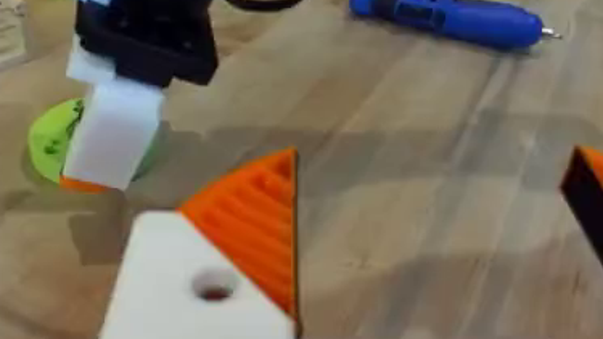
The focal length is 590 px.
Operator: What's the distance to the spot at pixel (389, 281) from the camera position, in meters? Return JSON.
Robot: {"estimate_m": 0.365}
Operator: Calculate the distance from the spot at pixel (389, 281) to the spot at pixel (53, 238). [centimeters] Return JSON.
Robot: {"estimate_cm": 20.8}
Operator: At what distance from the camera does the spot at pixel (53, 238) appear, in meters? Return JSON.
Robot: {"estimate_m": 0.359}
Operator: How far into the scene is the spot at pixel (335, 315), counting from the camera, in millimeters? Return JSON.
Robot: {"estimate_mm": 342}
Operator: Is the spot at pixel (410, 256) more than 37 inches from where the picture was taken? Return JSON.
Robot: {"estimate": false}
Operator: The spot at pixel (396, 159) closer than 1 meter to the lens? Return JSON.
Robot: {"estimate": true}
